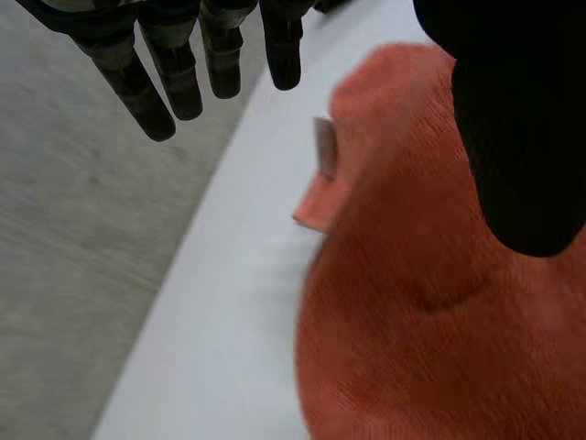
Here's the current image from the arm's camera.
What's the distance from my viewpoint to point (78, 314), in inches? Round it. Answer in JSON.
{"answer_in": 18}
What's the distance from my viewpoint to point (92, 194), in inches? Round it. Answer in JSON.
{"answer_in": 20}
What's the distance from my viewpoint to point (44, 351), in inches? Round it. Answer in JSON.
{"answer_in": 17}
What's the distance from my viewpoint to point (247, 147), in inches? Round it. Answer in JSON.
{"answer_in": 22}
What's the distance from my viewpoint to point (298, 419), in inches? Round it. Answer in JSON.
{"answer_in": 9}
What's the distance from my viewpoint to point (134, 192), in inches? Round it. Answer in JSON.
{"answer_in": 21}
